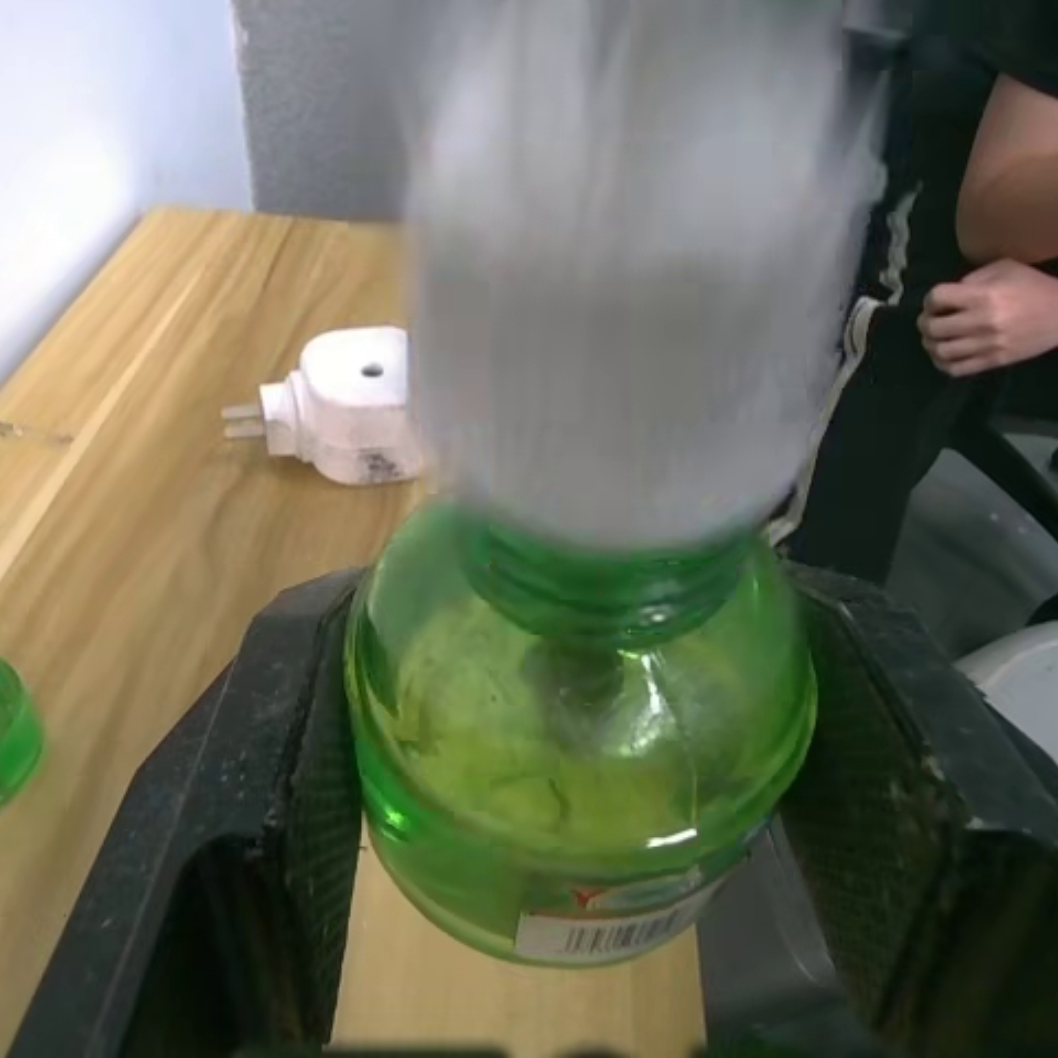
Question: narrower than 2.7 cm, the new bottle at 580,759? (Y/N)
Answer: N

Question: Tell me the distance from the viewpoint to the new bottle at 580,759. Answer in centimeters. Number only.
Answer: 6.7

